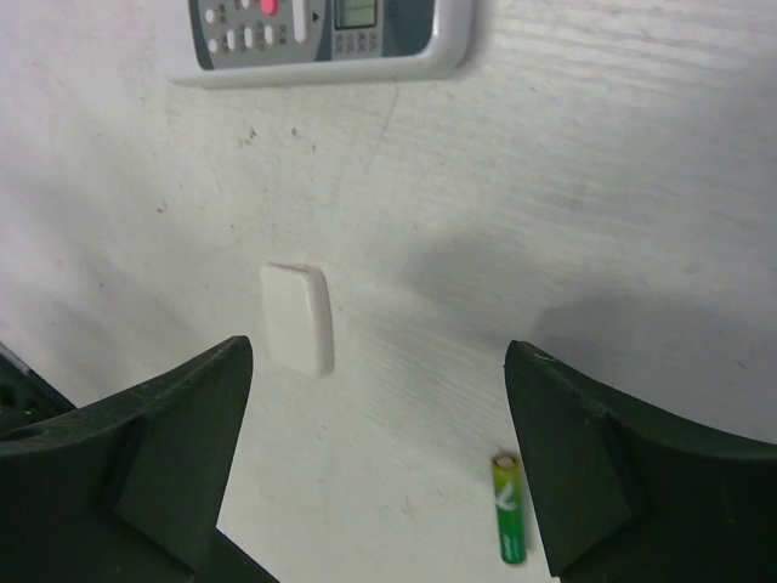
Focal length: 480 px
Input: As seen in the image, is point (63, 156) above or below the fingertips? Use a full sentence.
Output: Point (63, 156) appears above the fingertips in the image.
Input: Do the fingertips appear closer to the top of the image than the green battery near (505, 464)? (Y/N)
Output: Y.
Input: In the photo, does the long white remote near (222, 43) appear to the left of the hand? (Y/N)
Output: Y.
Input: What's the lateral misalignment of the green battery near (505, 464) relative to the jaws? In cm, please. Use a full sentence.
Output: The left/right gap between the gripper fingers and the green battery near (505, 464) measures 4.6 centimetres to the right.
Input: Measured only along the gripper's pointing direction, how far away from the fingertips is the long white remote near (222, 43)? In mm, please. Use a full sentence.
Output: To be level with the long white remote near (222, 43), the gripper must still advance 97 millimetres.
